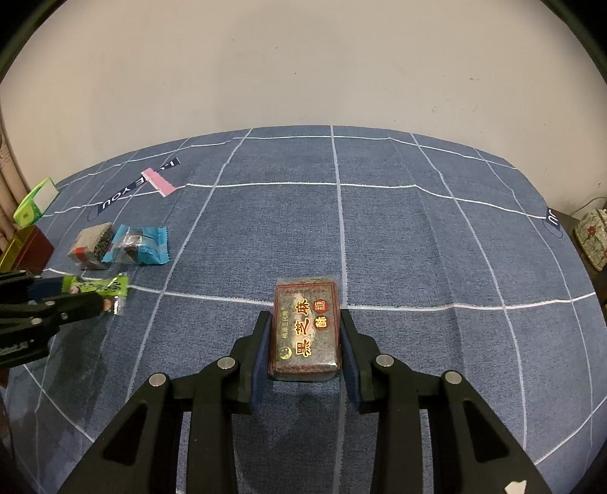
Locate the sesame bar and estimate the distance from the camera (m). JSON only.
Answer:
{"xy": [306, 329], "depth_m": 0.104}

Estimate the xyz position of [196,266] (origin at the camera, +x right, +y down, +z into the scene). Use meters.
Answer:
(-0.078, 0.007, 0.158)

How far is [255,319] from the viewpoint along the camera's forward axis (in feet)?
0.434

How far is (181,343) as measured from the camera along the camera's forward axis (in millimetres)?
121

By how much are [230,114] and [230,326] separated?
1.113 ft

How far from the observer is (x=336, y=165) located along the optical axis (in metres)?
0.236

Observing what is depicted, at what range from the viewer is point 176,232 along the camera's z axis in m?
0.183

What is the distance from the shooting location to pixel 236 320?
0.431ft

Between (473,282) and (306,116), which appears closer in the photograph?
(473,282)

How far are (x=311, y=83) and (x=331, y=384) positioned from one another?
360mm

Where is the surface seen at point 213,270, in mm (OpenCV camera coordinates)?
(-63, 9, 156)

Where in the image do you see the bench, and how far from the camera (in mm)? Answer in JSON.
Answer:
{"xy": [417, 247], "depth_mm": 161}

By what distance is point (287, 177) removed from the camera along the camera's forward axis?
225 millimetres

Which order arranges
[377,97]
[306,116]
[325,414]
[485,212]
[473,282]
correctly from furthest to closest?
[306,116]
[377,97]
[485,212]
[473,282]
[325,414]

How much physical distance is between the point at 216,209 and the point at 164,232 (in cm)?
5.3

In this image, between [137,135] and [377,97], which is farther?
[137,135]

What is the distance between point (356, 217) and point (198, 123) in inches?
13.06

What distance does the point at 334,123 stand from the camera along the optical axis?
1.038 ft

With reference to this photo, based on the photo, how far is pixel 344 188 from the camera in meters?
0.209
